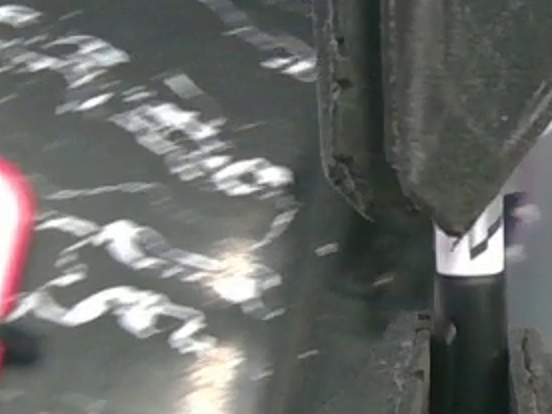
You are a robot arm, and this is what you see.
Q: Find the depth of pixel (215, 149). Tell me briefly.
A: Around 58.3 centimetres.
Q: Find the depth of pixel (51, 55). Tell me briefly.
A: Around 57.0 centimetres.
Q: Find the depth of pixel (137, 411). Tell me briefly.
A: Around 51.1 centimetres.
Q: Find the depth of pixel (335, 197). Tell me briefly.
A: Around 59.8 centimetres.
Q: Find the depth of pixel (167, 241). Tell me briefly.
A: Around 55.1 centimetres.
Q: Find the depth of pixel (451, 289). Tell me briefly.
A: Around 12.7 centimetres.
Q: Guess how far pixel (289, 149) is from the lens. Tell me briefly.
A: That's 60.0 centimetres.
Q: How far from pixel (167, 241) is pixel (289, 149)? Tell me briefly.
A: The distance is about 10.7 centimetres.
